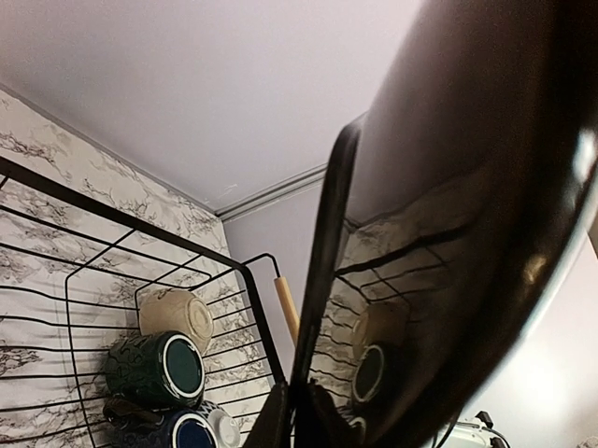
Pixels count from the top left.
<question>Who's closer to the camera, the spot at pixel (257, 405) or the spot at pixel (357, 46)?</question>
<answer>The spot at pixel (357, 46)</answer>
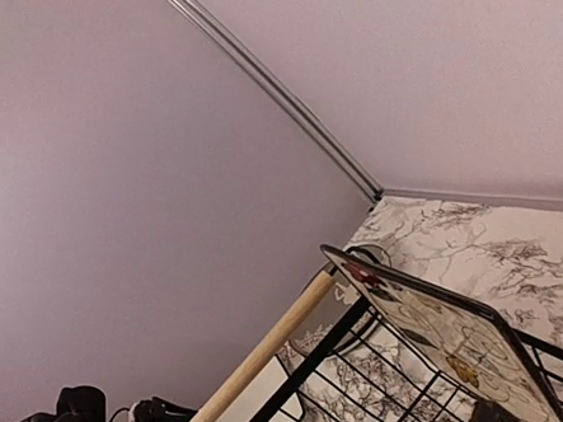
<question>Who's closer to the camera, the spot at pixel (478, 26) or the spot at pixel (482, 85)?</question>
<answer>The spot at pixel (478, 26)</answer>
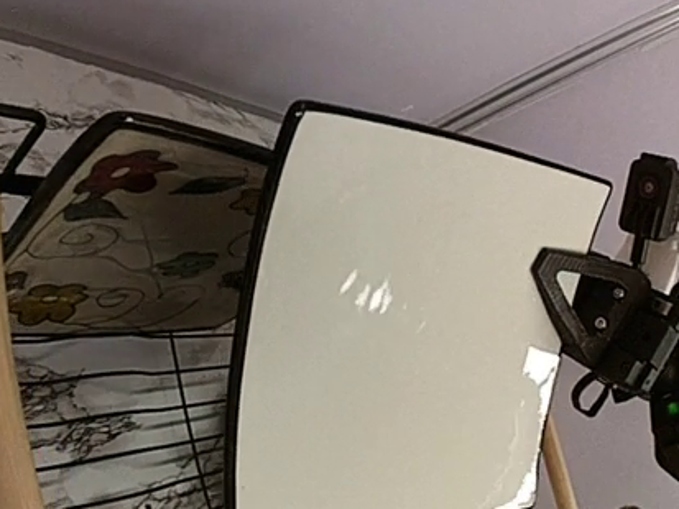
<question>Who's closer to the camera, the spot at pixel (265, 411) or the spot at pixel (124, 302)?</question>
<answer>The spot at pixel (265, 411)</answer>
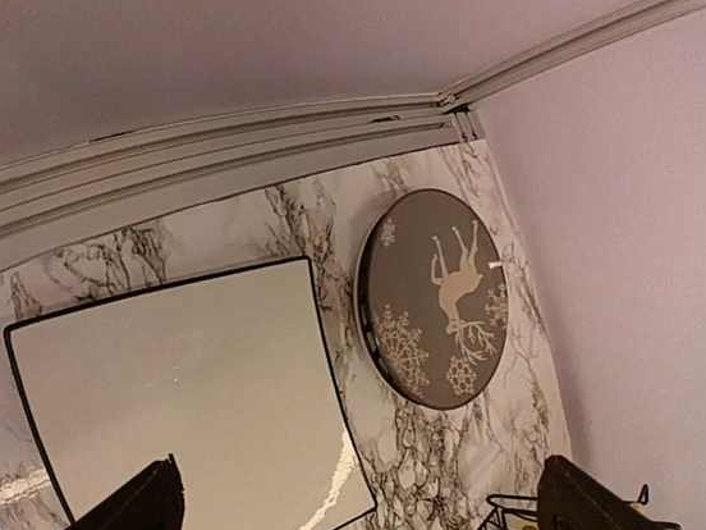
<question>Who's closer to the camera, the spot at pixel (92, 339) or the spot at pixel (380, 507)?</question>
<answer>The spot at pixel (92, 339)</answer>
